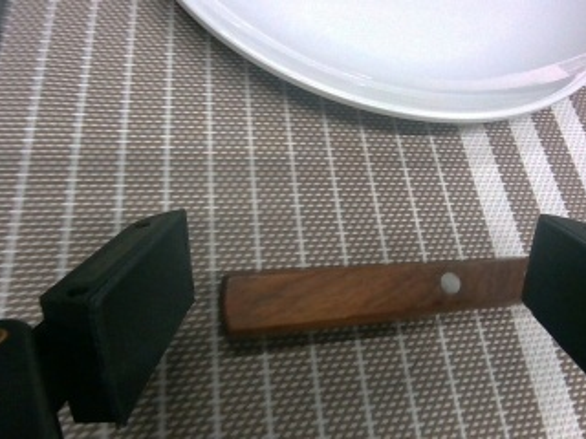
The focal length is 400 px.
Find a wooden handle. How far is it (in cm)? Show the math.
Pixel: (277, 302)
Edge pixels: (373, 265), (377, 320)
Apparent span = sqrt((377 - 373)**2 + (320 - 265)**2) = 55 px
Actual span ~ 1.4 cm
Distance = focal length * actual span / apparent span = 400 * 1.4 / 55 = 10.2 cm
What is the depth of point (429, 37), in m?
0.161
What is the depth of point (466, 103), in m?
0.133
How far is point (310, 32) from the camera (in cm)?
14.9
